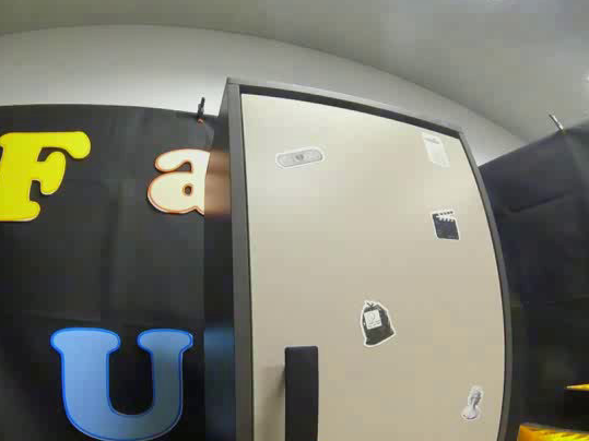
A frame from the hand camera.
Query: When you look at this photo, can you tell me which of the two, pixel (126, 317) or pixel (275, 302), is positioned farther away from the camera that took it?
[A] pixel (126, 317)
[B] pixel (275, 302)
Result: [A]
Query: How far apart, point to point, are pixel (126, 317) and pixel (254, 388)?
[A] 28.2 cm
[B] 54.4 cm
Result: [B]
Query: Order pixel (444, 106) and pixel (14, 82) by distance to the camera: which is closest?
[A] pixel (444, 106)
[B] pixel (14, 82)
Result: [B]
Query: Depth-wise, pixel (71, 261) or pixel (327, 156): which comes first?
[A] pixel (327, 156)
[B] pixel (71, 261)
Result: [A]
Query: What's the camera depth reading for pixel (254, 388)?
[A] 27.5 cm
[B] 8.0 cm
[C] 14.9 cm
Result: [A]
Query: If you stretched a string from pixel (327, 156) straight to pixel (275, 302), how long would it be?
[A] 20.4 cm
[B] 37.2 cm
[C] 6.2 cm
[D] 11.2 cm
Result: [A]
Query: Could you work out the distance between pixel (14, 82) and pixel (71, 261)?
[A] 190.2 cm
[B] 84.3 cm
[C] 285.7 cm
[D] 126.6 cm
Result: [B]
